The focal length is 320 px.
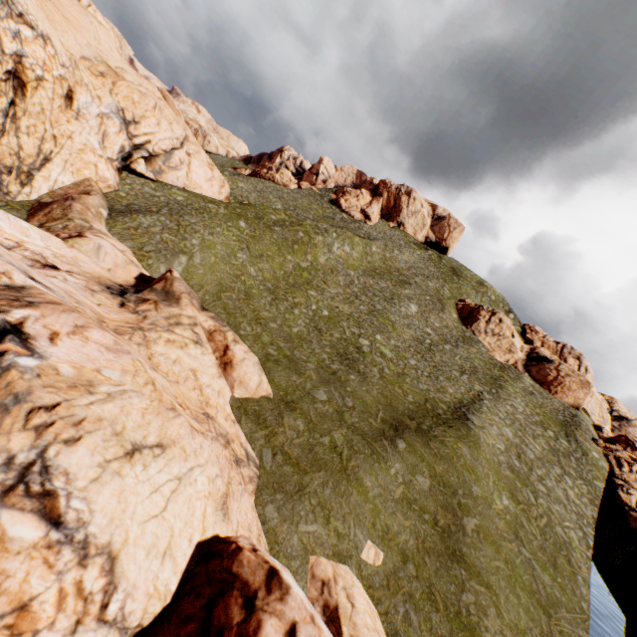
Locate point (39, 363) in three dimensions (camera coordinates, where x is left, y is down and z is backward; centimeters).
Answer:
(720, 117, -822)

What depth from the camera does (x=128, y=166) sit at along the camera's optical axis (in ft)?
114

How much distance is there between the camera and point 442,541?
1719 centimetres

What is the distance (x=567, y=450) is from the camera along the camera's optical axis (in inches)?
1363

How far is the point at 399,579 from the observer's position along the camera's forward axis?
14.5m

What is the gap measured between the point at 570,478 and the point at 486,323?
98.9 feet

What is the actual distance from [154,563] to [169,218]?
29.1m

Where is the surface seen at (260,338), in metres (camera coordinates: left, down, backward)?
(4.95, 1.73, -27.06)

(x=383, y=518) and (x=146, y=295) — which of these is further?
(x=146, y=295)

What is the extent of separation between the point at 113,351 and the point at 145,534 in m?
5.53

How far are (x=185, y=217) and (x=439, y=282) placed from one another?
175 feet

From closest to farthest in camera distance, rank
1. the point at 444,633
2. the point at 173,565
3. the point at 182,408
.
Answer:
the point at 173,565 → the point at 182,408 → the point at 444,633

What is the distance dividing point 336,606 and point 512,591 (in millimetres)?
11174

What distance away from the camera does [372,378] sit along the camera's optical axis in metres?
29.6

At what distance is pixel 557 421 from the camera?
3931cm

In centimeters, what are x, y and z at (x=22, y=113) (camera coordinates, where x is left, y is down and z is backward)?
(2026, -1400, -2180)

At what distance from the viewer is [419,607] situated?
45.1 ft

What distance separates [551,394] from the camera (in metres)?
47.3

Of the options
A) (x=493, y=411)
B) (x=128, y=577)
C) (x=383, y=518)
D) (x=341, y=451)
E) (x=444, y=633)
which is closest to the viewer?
(x=128, y=577)

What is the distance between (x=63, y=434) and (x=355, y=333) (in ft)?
100

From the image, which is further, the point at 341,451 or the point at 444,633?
the point at 341,451

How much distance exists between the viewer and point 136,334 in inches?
609

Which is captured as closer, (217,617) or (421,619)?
(217,617)
